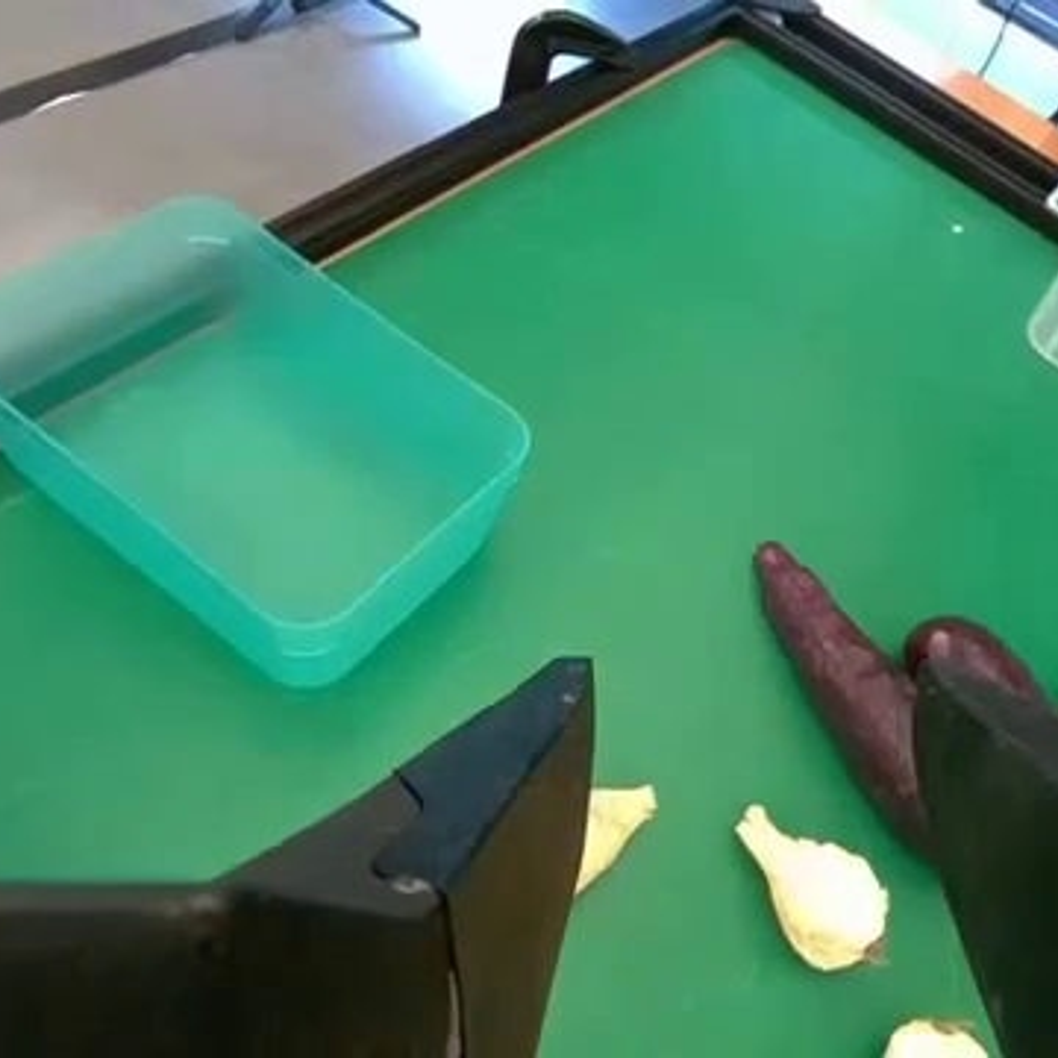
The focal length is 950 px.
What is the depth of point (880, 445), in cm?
51.7
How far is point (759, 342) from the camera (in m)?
0.535
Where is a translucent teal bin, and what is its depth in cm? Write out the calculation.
Pixel: (277, 454)
Opposite edges: (111, 547), (328, 280)
Span in pixels = √((328 - 111)² + (547 - 280)²) = 344 px
Actual span ≈ 13.4 cm
Depth = focal length × actual span / span in pixels = 950 × 13.4 / 344 = 37.0 cm
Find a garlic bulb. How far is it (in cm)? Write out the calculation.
Pixel: (824, 886)
Opposite edges: (773, 901), (863, 859)
Span in pixels = √((863 - 773)² + (901 - 859)²) = 99 px
Actual span ≈ 3.6 cm
Depth = focal length × actual span / span in pixels = 950 × 3.6 / 99 = 34.5 cm
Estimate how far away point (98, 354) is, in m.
0.381
